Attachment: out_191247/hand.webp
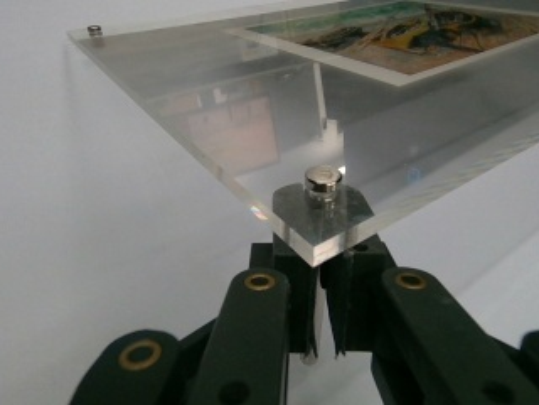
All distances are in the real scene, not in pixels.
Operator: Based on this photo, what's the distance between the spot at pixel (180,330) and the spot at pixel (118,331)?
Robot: 2.0 centimeters
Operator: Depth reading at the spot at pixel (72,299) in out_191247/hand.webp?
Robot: 12.6 centimeters
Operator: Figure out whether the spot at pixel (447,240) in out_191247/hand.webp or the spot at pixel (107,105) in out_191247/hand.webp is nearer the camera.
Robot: the spot at pixel (447,240) in out_191247/hand.webp
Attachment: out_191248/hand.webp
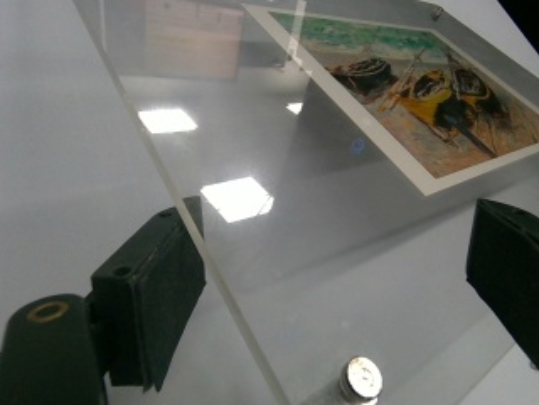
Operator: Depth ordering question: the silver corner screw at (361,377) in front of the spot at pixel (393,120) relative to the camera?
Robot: yes
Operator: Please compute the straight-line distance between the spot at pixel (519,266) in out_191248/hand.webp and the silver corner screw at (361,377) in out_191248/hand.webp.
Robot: 4.2 centimeters
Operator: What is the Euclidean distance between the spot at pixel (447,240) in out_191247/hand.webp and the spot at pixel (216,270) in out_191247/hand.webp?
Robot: 10.0 centimeters
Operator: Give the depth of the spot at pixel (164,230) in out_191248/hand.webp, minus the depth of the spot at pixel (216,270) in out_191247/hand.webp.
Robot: -6.1 centimeters
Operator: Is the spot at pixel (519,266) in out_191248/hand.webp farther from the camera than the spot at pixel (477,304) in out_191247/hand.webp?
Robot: no
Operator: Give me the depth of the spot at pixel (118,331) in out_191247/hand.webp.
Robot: 12.0 centimeters
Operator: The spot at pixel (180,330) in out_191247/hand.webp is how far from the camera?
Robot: 12.1 centimeters
